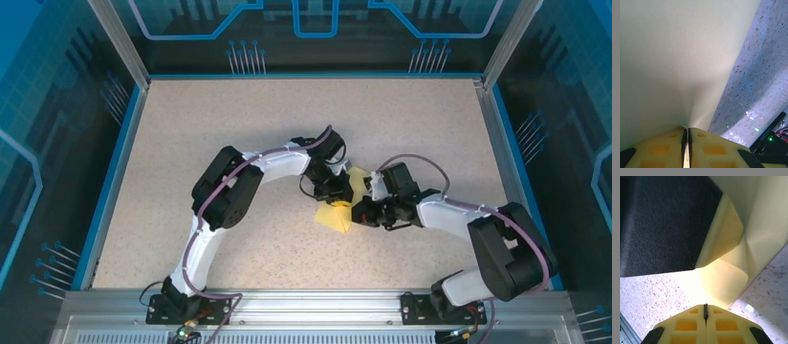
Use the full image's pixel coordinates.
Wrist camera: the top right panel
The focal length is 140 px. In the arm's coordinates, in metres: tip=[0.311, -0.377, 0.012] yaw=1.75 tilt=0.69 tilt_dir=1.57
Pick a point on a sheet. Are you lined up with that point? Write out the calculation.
Sheet: at (649, 62)
Going straight down, the gripper lands at: (684, 132)
Error right in the image ≈ -0.017 m
Error up in the image ≈ 0.057 m
Image right, in the arm's axes = (cos(yaw), sin(yaw)) = (cos(1.75), sin(1.75)) = (-0.178, 0.984)
Image up, in the arm's axes = (-sin(yaw), cos(yaw)) = (-0.984, -0.178)
Move = error right × image right + error up × image up = -0.017 × (-0.178, 0.984) + 0.057 × (-0.984, -0.178) = (-0.053, -0.027) m
Goal = tip + move = (0.311, -0.377) + (-0.053, -0.027) = (0.258, -0.404) m
Distance to move = √((-0.053)² + (-0.027)²) = 0.059 m
Lined up (within 0.02 m)? 0.059 ≥ 0.02, so no
